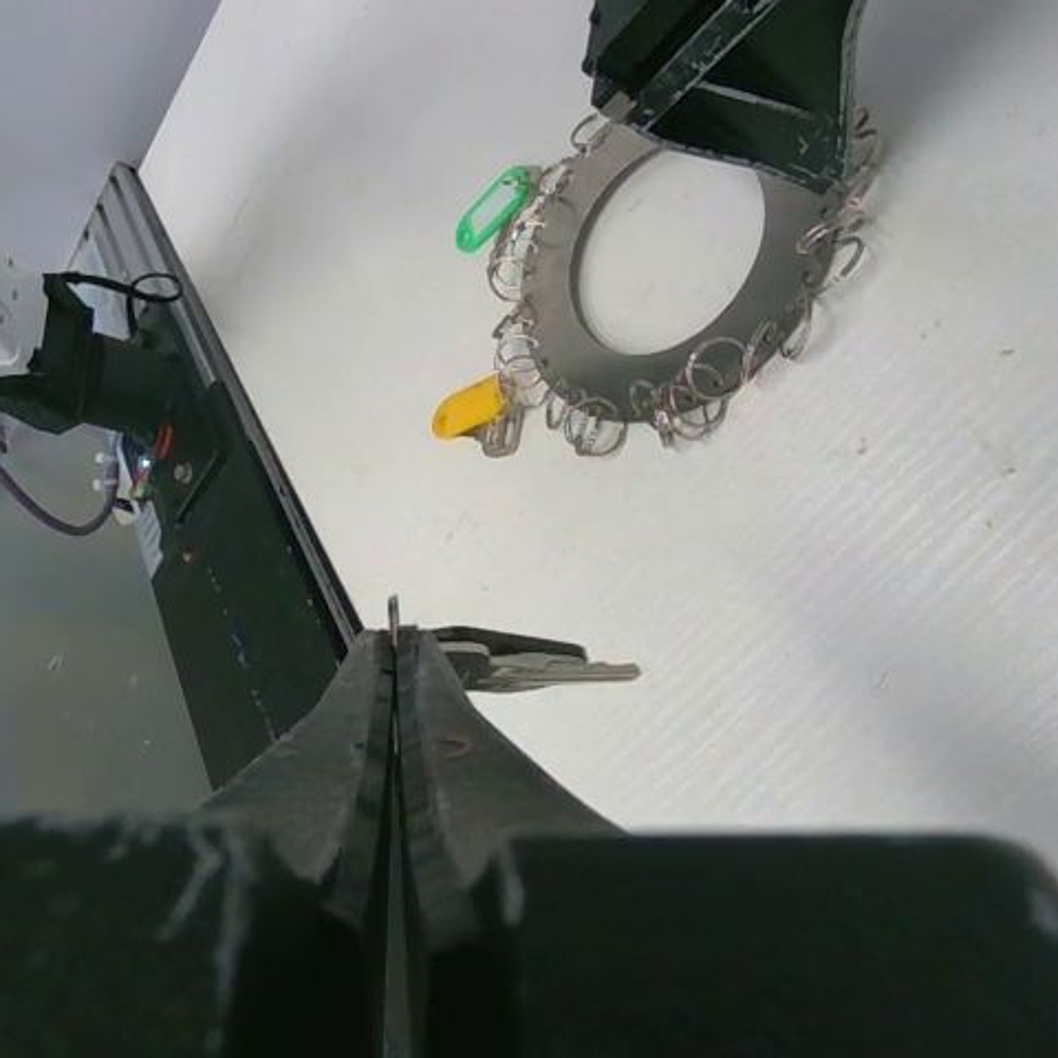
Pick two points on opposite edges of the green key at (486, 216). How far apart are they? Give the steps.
Actual size ~ 5.0 cm
Edges: (458, 247), (532, 168)
Apparent size = sqrt((532 - 458)**2 + (247 - 168)**2) = 108 px
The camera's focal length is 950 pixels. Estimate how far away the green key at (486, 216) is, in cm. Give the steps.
Depth = focal length * actual size / apparent size = 950 * 5.0 / 108 = 44.0 cm
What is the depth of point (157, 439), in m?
0.667
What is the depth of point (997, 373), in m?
0.271
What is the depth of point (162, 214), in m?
0.763
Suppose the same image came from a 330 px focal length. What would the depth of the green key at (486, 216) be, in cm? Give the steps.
Depth = focal length * actual size / apparent size = 330 * 5.0 / 108 = 15.3 cm
